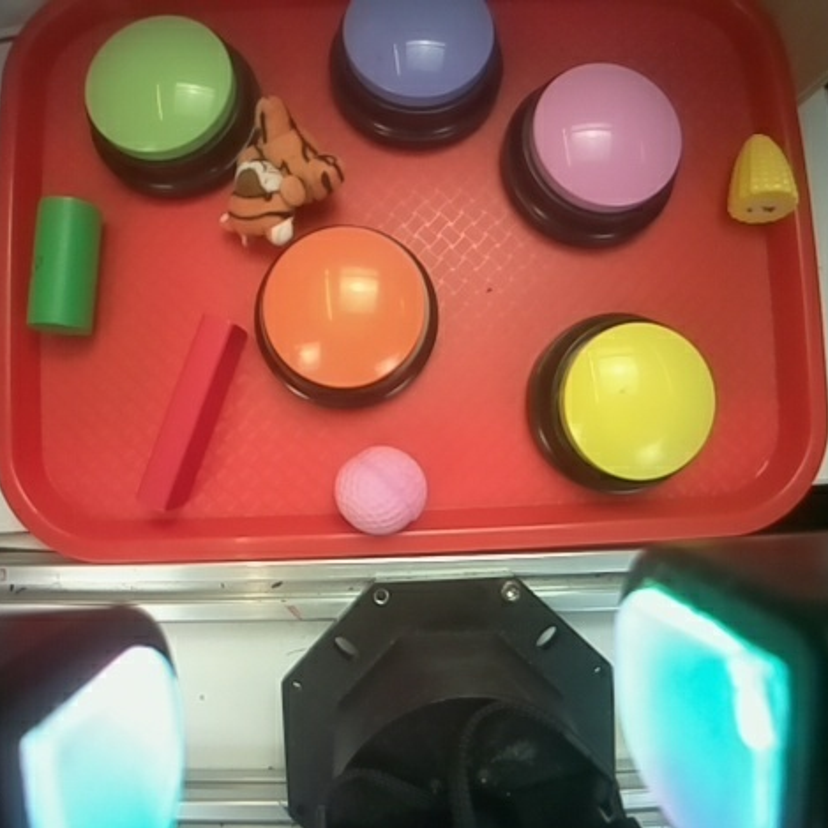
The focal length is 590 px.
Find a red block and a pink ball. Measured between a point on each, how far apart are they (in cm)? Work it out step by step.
Red block: at (195, 414), depth ~ 26.6 cm
Pink ball: at (383, 489), depth ~ 26.2 cm
Gap in the image plane ~ 9.3 cm
Depth gap = 26.6 - 26.2 = 0.4 cm
Distance = sqrt(gap in the image plane**2 + depth gap**2) = sqrt(9.3**2 + 0.4**2) = 9.3 cm
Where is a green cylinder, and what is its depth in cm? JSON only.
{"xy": [66, 262], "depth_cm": 26.9}
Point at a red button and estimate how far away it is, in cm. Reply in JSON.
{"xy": [345, 304], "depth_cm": 25.5}
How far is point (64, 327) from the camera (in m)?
0.271
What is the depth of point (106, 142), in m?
0.270
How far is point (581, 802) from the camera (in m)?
0.195
